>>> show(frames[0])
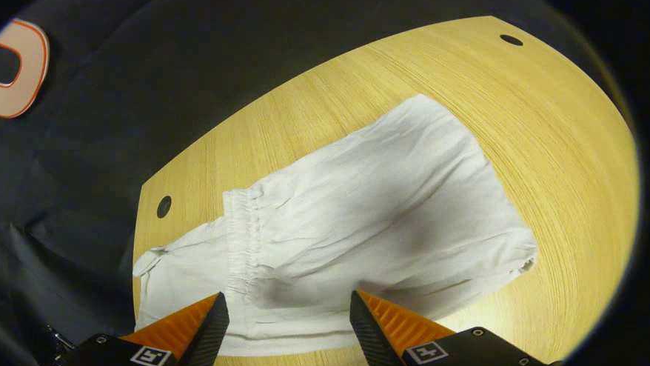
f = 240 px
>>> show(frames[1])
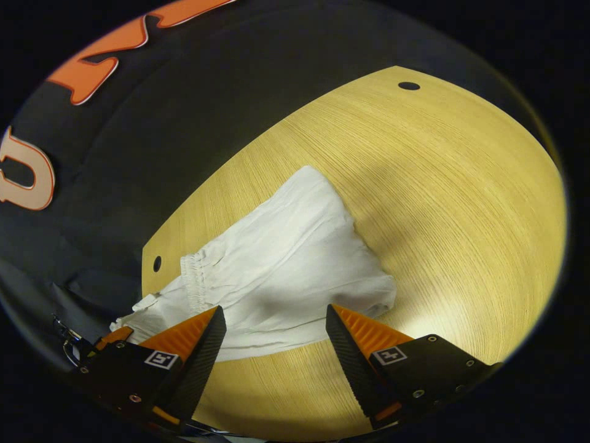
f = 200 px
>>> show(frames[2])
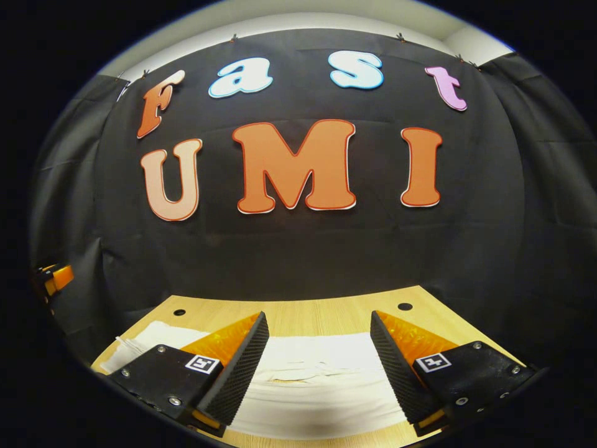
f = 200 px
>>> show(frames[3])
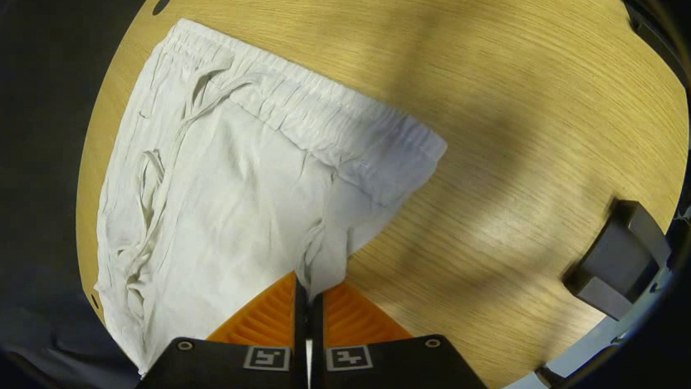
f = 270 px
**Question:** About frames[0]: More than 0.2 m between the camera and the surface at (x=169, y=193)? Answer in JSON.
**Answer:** {"answer": true}

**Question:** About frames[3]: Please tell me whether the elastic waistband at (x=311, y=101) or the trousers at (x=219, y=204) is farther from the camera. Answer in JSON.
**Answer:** {"answer": "trousers"}

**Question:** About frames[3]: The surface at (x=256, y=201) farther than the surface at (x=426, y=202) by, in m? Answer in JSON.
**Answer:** {"answer_m": 0.032}

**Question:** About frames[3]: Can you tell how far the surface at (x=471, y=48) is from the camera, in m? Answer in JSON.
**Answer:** {"answer_m": 0.115}

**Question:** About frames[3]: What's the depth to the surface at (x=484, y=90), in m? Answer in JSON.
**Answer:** {"answer_m": 0.115}

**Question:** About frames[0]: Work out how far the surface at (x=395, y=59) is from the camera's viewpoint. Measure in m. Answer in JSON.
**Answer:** {"answer_m": 0.351}

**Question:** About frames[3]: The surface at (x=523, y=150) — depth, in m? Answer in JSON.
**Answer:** {"answer_m": 0.109}

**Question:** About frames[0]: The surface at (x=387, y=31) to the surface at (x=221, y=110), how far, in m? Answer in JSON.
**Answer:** {"answer_m": 0.386}

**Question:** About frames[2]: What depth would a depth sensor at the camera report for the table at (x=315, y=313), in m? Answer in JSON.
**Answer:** {"answer_m": 0.616}

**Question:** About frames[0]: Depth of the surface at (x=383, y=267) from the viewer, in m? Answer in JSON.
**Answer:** {"answer_m": 0.174}

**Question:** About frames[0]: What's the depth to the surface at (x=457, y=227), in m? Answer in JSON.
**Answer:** {"answer_m": 0.163}

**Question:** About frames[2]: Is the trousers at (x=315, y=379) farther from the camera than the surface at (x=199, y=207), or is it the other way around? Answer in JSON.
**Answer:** {"answer": "surface at (x=199, y=207)"}

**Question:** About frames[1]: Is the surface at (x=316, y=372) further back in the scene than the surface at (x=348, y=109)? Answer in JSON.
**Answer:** {"answer": false}

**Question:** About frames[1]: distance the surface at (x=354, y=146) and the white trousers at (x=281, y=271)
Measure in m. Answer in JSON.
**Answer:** {"answer_m": 0.251}

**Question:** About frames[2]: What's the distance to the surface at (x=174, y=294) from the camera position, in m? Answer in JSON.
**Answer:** {"answer_m": 0.735}

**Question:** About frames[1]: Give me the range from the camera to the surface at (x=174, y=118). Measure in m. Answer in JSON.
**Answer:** {"answer_m": 0.285}

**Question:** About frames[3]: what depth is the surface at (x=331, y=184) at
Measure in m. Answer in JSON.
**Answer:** {"answer_m": 0.145}

